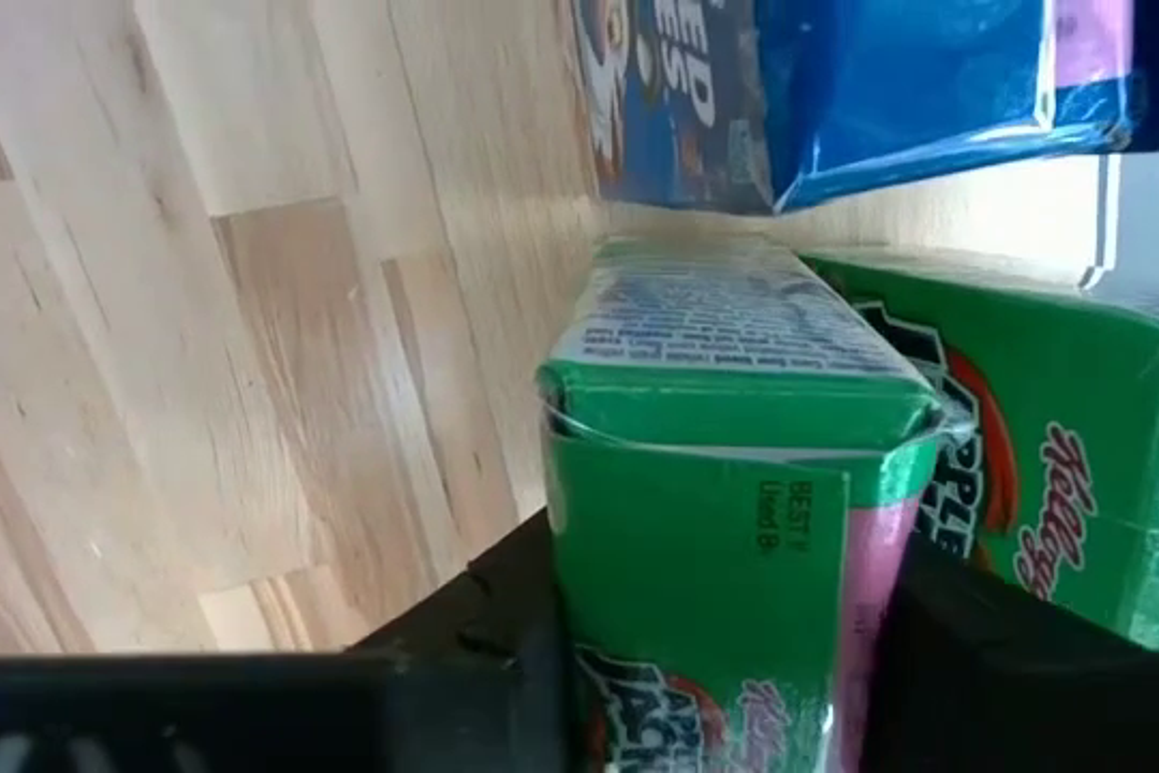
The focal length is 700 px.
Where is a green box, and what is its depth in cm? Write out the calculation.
Pixel: (747, 421)
Opposite edges: (550, 506), (915, 506)
Span in the image = 915 - 550 = 365 px
Actual span ≈ 3.6 cm
Depth = focal length × actual span / span in the image = 700 × 3.6 / 365 = 6.9 cm
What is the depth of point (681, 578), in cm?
6.9
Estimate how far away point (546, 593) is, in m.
0.069
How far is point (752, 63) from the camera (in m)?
0.070
